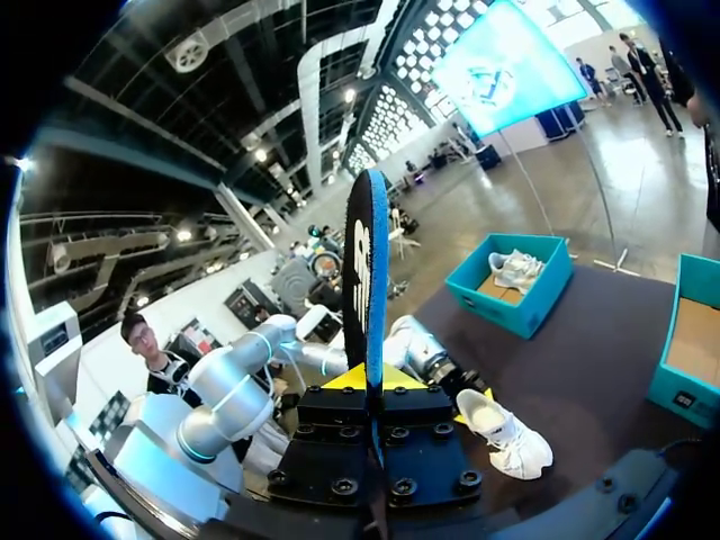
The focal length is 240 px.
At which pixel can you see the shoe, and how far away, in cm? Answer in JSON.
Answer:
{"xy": [506, 432], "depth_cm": 31.2}

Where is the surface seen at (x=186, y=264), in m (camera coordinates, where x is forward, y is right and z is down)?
(5.097, -5.340, -0.332)

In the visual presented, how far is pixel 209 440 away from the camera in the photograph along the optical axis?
30.9 centimetres

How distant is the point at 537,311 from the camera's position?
0.55 meters

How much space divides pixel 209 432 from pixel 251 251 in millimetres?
7209

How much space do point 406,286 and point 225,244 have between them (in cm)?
615.5

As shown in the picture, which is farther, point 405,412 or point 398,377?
point 398,377

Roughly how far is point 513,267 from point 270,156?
696.8 cm

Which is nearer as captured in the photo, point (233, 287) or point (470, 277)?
point (470, 277)

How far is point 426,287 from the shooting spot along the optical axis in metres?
2.89

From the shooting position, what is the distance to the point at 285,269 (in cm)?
318.7

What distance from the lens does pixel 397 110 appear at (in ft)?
19.73

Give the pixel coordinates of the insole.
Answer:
(366, 271)

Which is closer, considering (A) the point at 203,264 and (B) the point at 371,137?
(A) the point at 203,264

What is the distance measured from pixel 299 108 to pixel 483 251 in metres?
5.94

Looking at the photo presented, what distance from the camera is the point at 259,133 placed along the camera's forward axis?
4.44 metres

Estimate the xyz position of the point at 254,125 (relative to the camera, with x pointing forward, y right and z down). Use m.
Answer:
(4.291, -2.909, -3.635)

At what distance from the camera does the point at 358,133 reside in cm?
678.7

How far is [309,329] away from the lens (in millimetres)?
2359
